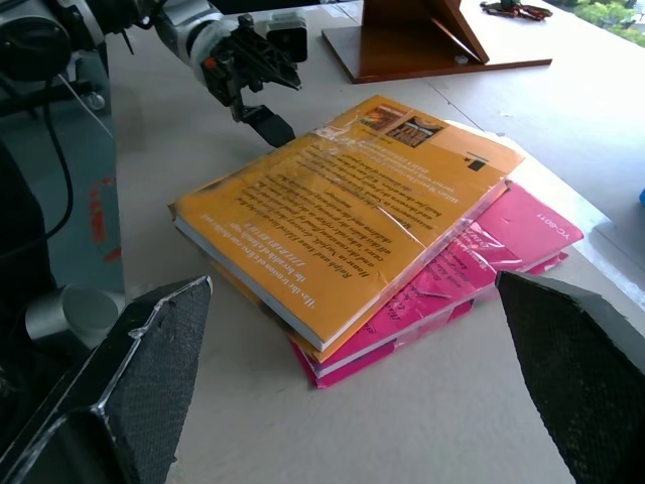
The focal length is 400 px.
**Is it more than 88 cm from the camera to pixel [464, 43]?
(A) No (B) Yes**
A

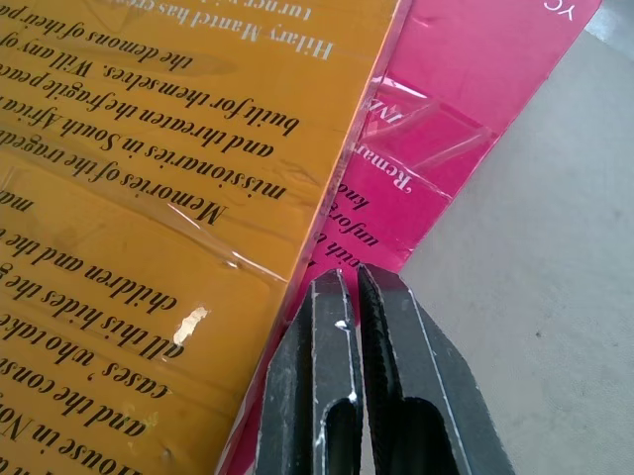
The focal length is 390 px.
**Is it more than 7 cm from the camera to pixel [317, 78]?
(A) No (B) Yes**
B

